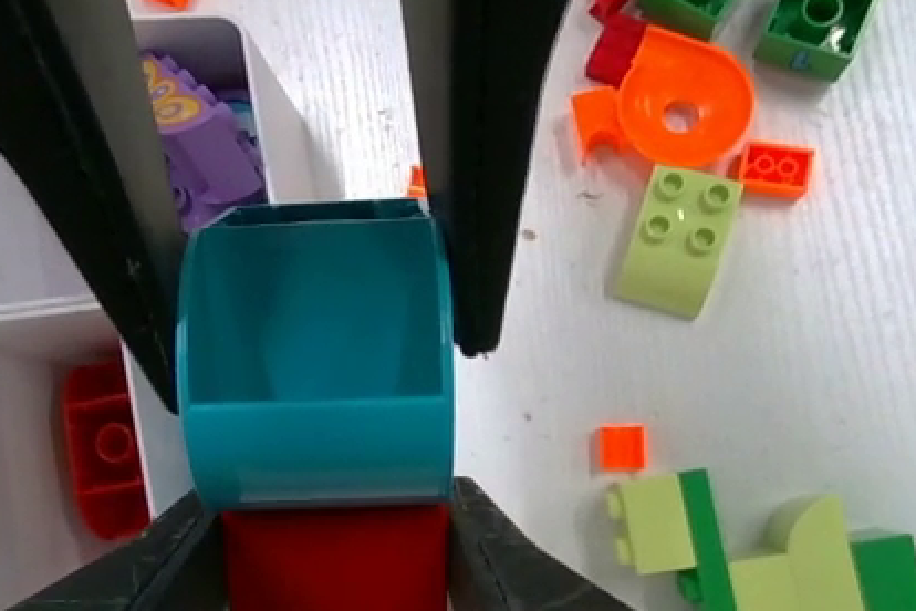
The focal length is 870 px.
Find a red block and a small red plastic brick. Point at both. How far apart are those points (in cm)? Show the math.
Red block: at (304, 565), depth: about 12.5 cm
Small red plastic brick: at (771, 167), depth: about 31.2 cm
Gap in the image plane: about 18.9 cm
Depth gap = 31.2 - 12.5 = 18.7 cm
Straight-line distance = sqrt(gap in the image plane^2 + depth gap^2) = sqrt(18.9^2 + 18.7^2) = 26.6 cm
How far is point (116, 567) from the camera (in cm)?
10.1
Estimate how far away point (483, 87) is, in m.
0.084
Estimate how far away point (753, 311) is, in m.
0.319
